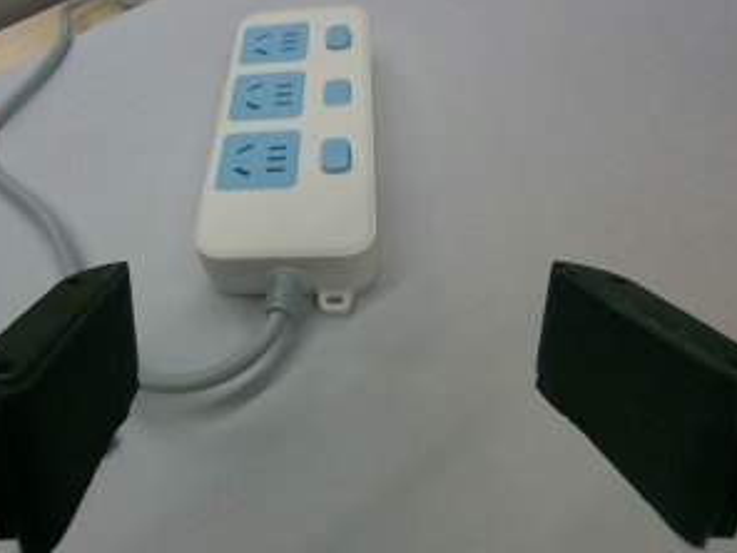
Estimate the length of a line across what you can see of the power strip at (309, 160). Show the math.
True size ~ 6.8 cm
Edge pixels: (212, 160), (372, 160)
Size in pixels = 372 - 212 = 160 px
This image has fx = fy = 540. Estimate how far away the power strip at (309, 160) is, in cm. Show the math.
Distance from the camera = focal length * true size / size in pixels = 540 * 6.8 / 160 = 22.9 cm
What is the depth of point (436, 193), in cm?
24.9
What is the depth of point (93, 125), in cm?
30.6
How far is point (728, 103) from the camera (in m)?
0.262
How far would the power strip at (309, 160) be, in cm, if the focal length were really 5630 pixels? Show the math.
Distance from the camera = focal length * true size / size in pixels = 5630 * 6.8 / 160 = 239.3 cm
